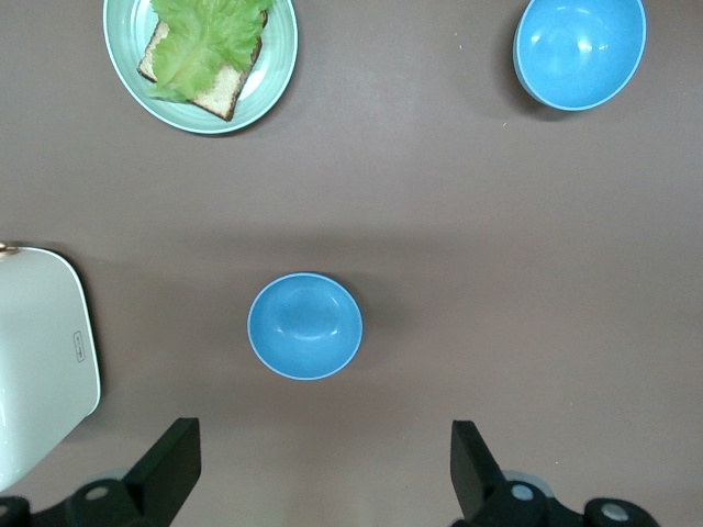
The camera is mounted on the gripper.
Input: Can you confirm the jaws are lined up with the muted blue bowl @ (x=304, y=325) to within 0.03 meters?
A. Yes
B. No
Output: B
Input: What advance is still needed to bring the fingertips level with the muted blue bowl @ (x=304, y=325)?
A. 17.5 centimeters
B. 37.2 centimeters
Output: B
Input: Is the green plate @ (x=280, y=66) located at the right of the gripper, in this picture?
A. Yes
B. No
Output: B
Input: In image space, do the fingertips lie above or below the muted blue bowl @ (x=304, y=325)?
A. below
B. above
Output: A
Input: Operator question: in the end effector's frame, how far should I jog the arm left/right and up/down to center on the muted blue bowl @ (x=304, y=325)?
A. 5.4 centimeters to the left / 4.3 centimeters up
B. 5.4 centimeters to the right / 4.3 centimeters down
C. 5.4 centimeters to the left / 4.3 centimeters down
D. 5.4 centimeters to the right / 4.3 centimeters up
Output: C
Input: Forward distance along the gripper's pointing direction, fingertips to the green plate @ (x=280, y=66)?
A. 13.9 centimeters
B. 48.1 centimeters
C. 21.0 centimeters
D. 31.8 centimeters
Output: D
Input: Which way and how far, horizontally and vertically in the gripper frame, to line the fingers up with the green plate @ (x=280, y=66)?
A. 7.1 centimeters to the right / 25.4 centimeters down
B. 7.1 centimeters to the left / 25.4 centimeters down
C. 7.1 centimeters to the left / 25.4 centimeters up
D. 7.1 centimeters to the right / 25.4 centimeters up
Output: C
